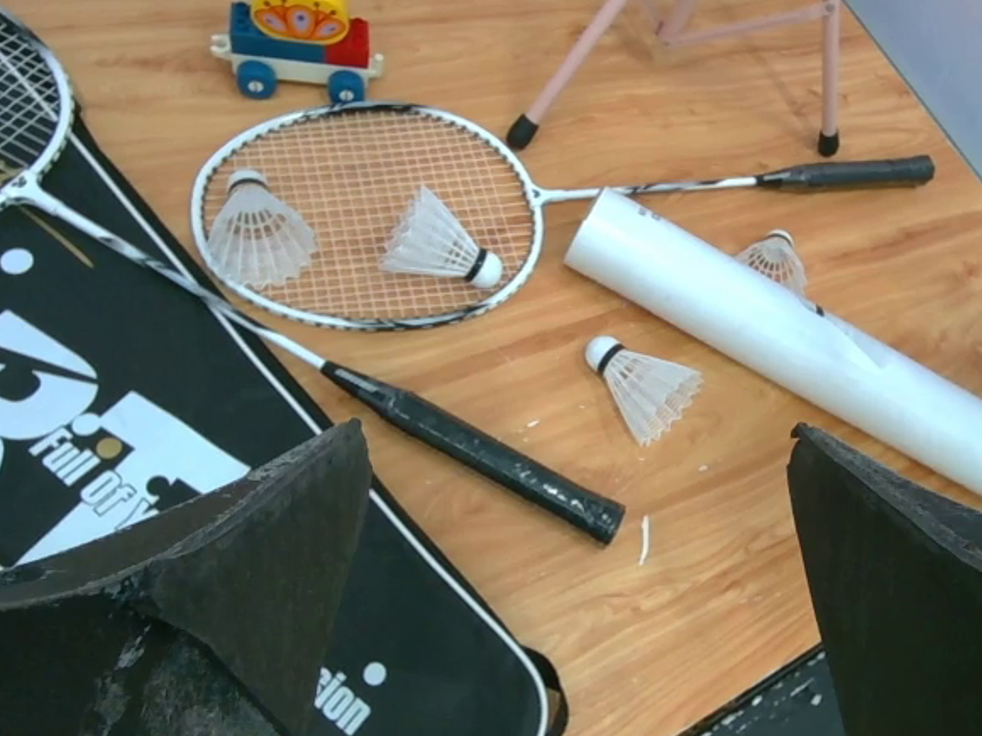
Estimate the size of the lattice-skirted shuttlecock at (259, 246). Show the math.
Actual size ≈ 6.1 cm
Endpoints: (245, 285), (278, 198)
Apparent size = √((278 − 245)² + (285 − 198)²) = 93 px
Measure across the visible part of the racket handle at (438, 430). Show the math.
Actual size ≈ 20.6 cm
Endpoints: (322, 369), (618, 527)
Apparent size = √((618 − 322)² + (527 − 369)²) = 336 px
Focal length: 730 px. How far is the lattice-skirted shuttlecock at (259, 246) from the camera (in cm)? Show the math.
Depth = focal length × actual size / apparent size = 730 × 6.1 / 93 = 47.9 cm
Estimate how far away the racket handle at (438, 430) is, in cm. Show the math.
Depth = focal length × actual size / apparent size = 730 × 20.6 / 336 = 44.8 cm
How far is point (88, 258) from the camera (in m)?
0.439
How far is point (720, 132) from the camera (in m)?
0.684
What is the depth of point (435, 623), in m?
0.396
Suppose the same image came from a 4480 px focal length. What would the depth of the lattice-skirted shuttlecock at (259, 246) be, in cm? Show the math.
Depth = focal length × actual size / apparent size = 4480 × 6.1 / 93 = 293.8 cm
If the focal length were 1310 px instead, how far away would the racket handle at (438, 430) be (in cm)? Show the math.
Depth = focal length × actual size / apparent size = 1310 × 20.6 / 336 = 80.3 cm
